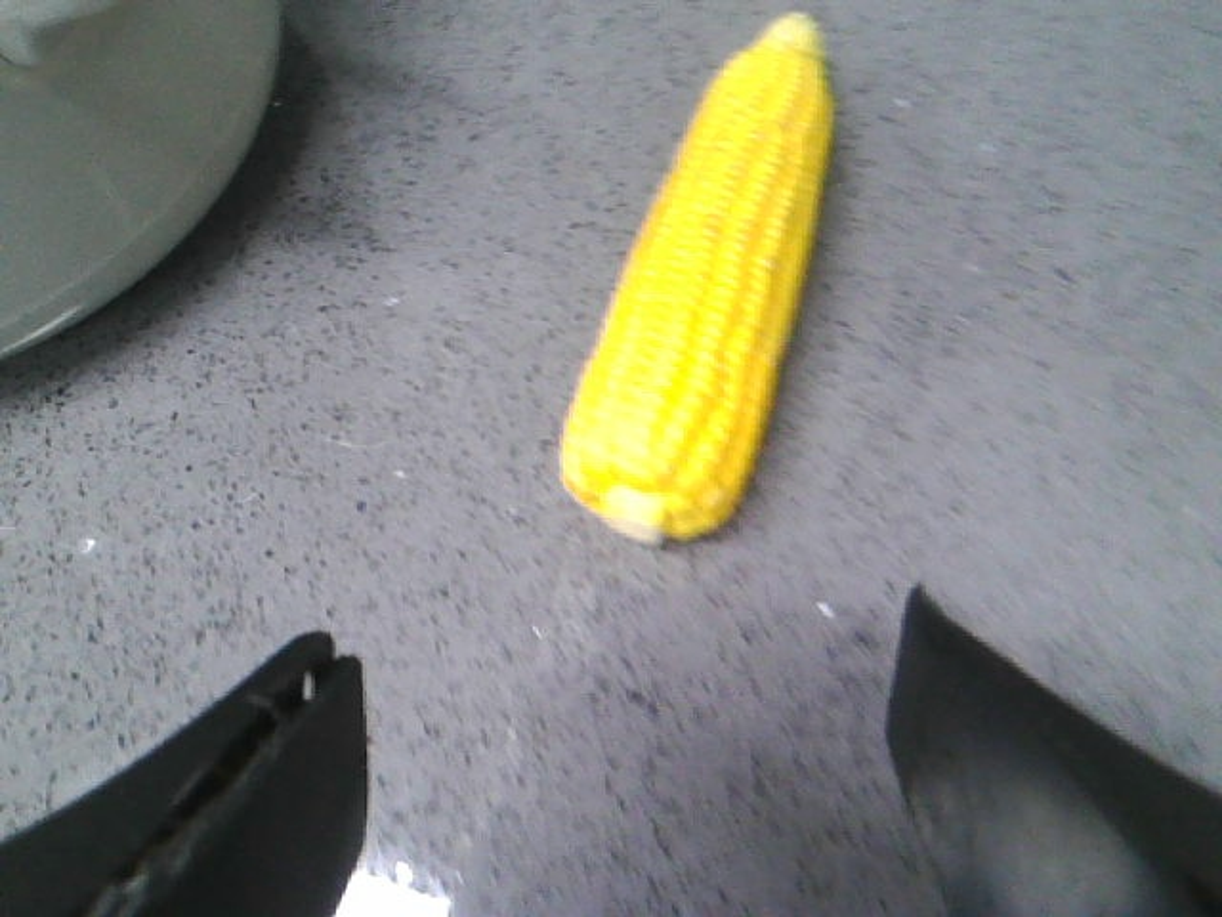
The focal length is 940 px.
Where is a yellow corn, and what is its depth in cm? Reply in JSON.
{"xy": [669, 415], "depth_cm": 23.6}
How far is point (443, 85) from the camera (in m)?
0.340
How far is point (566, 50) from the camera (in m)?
0.346
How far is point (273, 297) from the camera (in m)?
0.306
